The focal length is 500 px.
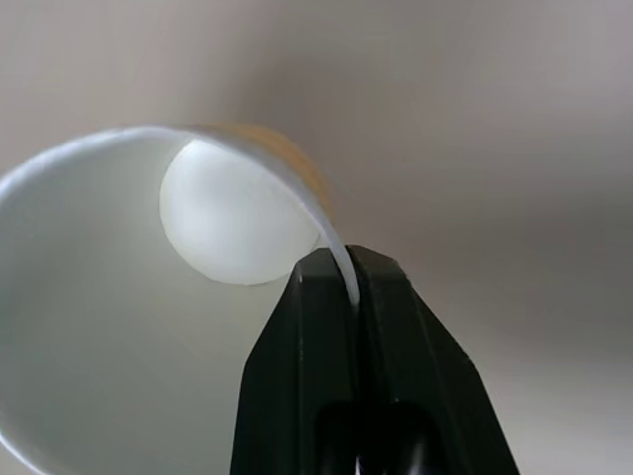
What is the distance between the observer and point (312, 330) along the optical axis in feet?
0.225

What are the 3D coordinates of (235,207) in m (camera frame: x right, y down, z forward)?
(-0.025, -0.009, 0.151)

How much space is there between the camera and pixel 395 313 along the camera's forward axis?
0.071 m

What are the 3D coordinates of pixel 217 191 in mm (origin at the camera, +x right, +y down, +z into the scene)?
(-30, -14, 149)

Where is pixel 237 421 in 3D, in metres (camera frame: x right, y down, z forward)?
(-0.010, 0.023, 0.061)

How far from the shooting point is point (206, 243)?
0.158m

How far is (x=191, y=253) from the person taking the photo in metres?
0.160

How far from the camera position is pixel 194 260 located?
160 mm

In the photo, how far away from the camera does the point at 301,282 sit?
0.076m

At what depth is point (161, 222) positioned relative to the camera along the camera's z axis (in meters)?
0.154

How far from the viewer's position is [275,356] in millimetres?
66

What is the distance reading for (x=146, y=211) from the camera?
14.6 centimetres
